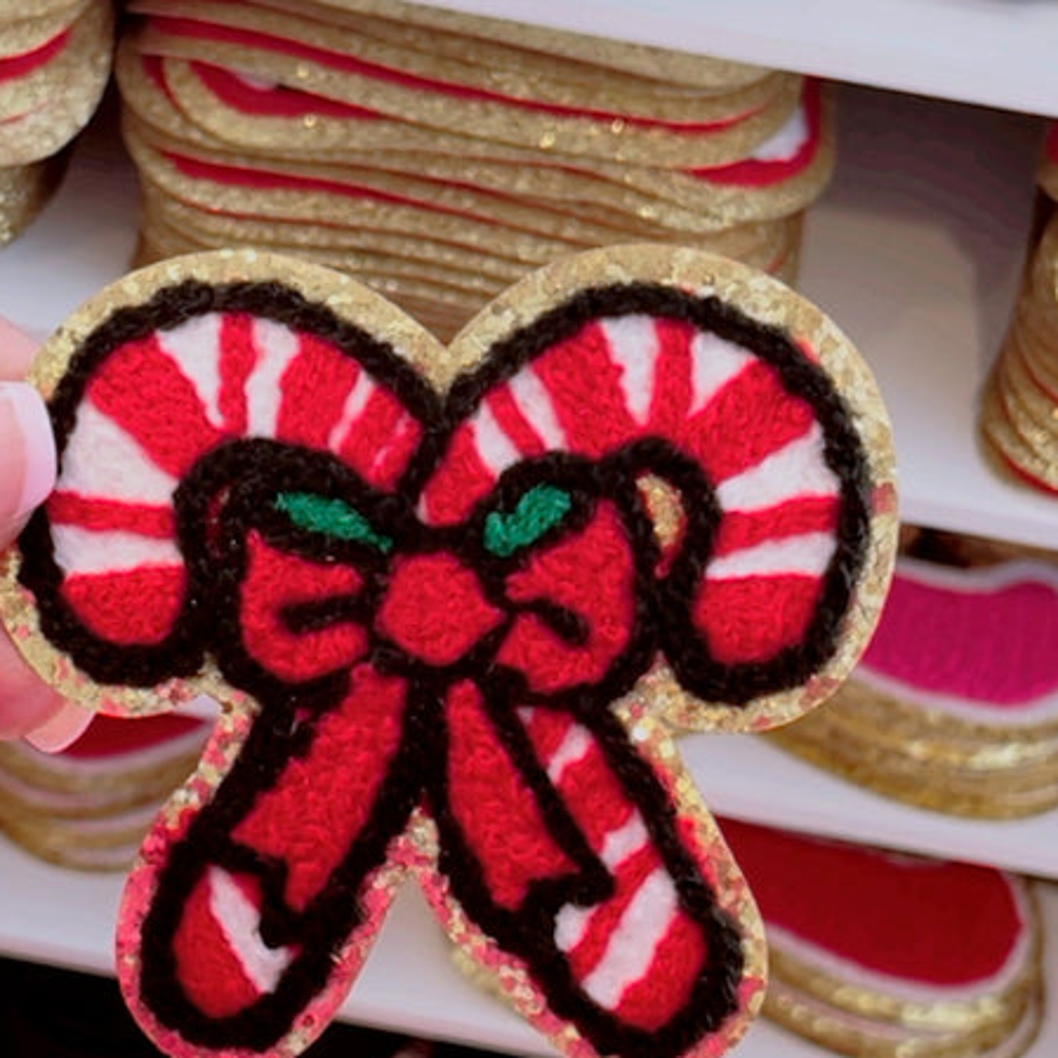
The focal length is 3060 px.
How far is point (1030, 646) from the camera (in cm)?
39.7
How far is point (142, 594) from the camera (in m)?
0.272
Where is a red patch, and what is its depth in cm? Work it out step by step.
Position in the image: (882, 906)
Endpoints: (734, 854), (1016, 946)
Apparent span = √((1016 - 734)² + (946 - 854)²) = 297 px
True span ≈ 4.1 cm
Distance = focal length × true span / apparent span = 3060 × 4.1 / 297 = 42.2 cm
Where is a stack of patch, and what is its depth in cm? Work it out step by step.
Position in the image: (894, 953)
Endpoints: (724, 835), (1040, 1021)
Apparent span = √((1040 - 724)² + (1021 - 835)²) = 367 px
True span ≈ 5.0 cm
Distance = focal length × true span / apparent span = 3060 × 5.0 / 367 = 41.7 cm
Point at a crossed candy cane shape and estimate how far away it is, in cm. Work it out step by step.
Position in the image: (455, 630)
Endpoints: (130, 877), (880, 432)
Apparent span = √((880 - 130)² + (877 - 432)²) = 872 px
True span ≈ 7.7 cm
Distance = focal length × true span / apparent span = 3060 × 7.7 / 872 = 27.0 cm
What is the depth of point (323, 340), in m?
0.269
